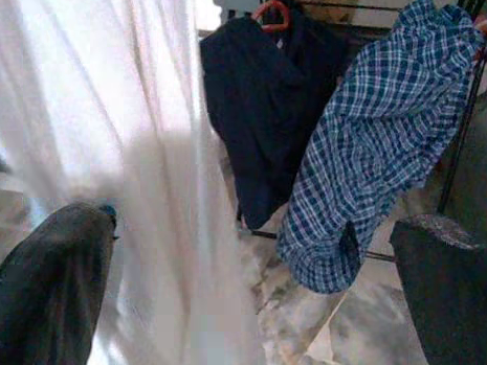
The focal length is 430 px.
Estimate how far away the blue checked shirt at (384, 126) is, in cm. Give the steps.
Real size ≈ 42.5 cm
Edges: (293, 274), (459, 8)
Size in the image = √((459 − 293)² + (274 − 8)²) = 314 px
Distance from the camera = focal length × real size / size in the image = 430 × 42.5 / 314 = 58.2 cm
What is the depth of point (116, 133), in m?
0.100
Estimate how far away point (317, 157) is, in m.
0.542
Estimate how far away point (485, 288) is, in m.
0.068
